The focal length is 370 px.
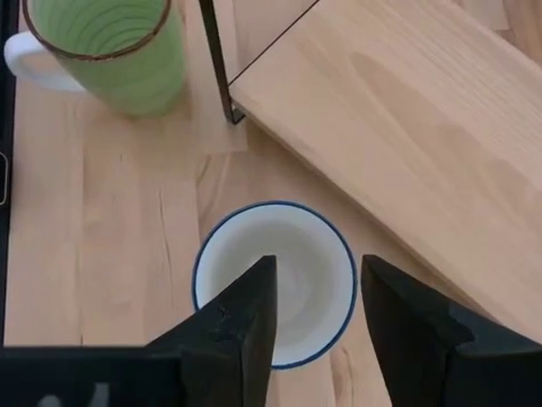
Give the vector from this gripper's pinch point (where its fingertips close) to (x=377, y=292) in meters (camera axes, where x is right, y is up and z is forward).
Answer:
(0.010, -0.003, -0.020)

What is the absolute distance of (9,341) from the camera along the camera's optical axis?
0.28 m

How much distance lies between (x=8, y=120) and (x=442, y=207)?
36.2 centimetres

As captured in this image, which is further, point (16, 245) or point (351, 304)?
point (16, 245)

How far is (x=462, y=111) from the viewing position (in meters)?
0.28

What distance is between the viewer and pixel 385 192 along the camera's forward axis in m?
0.27

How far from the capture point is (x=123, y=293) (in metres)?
0.29

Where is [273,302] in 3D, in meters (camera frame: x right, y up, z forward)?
(0.001, -0.024, 0.089)

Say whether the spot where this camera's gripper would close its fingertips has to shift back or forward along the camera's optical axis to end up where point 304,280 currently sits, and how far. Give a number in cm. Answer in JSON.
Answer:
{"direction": "forward", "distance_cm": 8.4}

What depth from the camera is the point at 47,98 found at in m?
0.33

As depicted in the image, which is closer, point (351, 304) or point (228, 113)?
point (351, 304)

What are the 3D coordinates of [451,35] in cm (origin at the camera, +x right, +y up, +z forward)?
(15.2, 14.1, 29.9)

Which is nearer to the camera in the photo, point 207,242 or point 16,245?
point 207,242

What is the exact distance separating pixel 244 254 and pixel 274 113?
12.9 centimetres

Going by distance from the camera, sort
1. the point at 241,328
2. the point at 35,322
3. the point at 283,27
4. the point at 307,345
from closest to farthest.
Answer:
the point at 241,328 → the point at 307,345 → the point at 35,322 → the point at 283,27

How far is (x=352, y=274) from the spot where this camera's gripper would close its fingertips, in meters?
0.09

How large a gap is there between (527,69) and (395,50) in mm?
113

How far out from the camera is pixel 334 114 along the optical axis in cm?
28.0

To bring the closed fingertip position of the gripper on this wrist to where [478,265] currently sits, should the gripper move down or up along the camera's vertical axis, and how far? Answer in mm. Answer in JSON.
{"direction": "down", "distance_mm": 25}

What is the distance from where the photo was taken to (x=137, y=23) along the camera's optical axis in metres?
0.28

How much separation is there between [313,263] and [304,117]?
0.13m

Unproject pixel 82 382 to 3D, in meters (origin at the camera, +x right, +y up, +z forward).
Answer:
(-0.018, -0.017, 0.036)

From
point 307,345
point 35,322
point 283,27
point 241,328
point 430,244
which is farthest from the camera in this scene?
point 283,27

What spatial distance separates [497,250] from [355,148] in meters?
0.13

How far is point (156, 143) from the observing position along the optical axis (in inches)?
12.51

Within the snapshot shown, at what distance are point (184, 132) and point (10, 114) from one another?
0.487ft

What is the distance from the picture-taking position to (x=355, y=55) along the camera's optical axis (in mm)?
292
